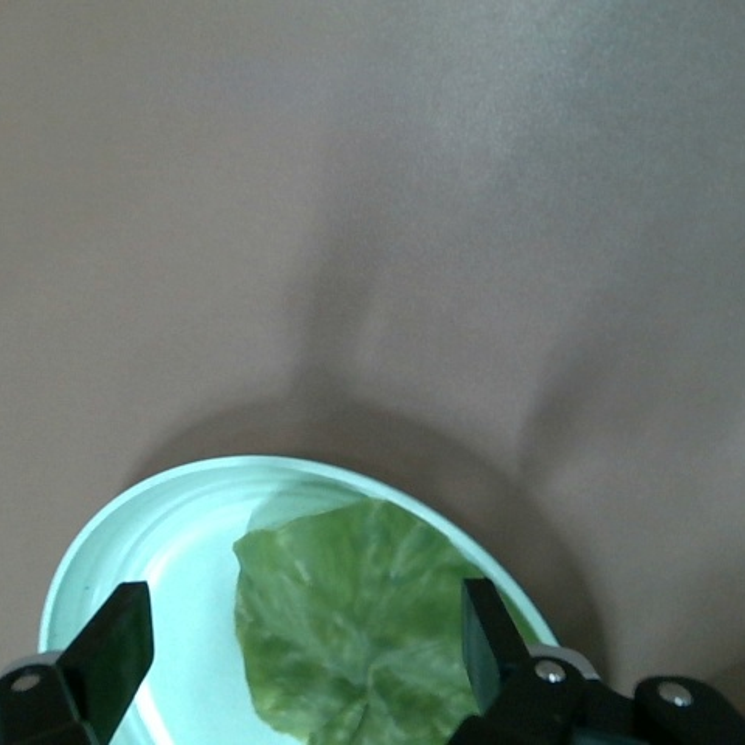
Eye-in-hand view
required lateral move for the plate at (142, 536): left
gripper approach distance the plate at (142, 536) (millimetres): 49
